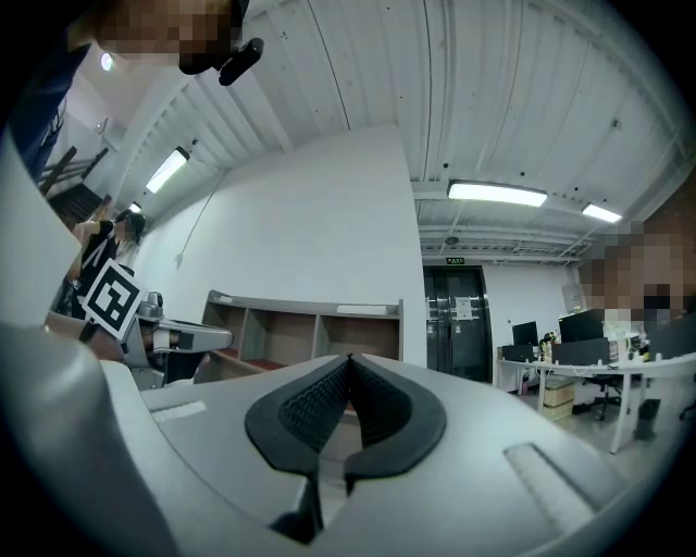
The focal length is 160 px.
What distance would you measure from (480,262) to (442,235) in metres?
1.613

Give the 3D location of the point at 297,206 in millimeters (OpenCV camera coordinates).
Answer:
(-307, -413, 902)

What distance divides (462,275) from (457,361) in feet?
5.789

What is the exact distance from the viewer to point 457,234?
2323 mm

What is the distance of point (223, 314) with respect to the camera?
0.709 m

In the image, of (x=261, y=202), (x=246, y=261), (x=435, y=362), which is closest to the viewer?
(x=246, y=261)

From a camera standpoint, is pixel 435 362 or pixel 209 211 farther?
pixel 435 362

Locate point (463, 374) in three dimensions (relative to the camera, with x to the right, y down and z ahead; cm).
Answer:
(214.4, 185.4, 243.8)

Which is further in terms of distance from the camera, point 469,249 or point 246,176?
point 469,249

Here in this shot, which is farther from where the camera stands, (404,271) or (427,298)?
(427,298)

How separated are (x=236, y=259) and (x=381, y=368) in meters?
1.047

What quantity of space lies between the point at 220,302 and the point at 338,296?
52.8 centimetres

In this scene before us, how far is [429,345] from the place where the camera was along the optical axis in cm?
281.3

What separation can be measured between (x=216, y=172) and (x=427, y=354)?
447.5cm

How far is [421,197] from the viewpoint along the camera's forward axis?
5.578ft

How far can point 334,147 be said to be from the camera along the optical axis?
1.108 meters

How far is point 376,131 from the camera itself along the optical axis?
1.104 m

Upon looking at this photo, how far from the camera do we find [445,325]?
286.7 centimetres

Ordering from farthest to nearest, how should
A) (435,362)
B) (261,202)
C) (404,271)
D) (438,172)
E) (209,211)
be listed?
1. (435,362)
2. (438,172)
3. (209,211)
4. (261,202)
5. (404,271)

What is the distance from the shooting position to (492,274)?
2899 millimetres

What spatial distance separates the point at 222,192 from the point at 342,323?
179.3 cm

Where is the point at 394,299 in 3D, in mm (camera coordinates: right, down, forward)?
(164, 87, 586)

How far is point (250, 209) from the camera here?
1025 mm
